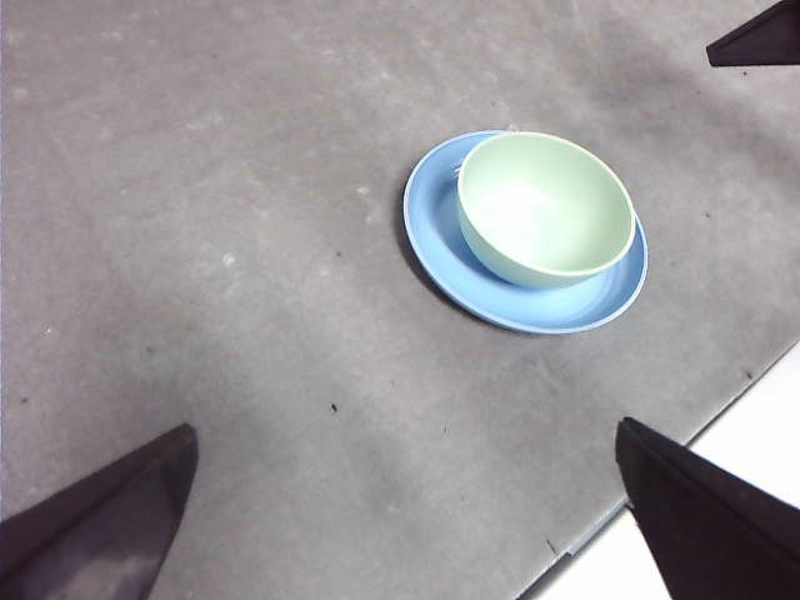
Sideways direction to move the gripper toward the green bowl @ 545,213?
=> Right.
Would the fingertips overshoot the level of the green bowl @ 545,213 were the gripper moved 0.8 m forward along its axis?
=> Yes.
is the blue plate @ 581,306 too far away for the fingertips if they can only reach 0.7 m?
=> No.
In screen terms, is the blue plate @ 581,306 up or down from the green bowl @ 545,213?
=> Down.
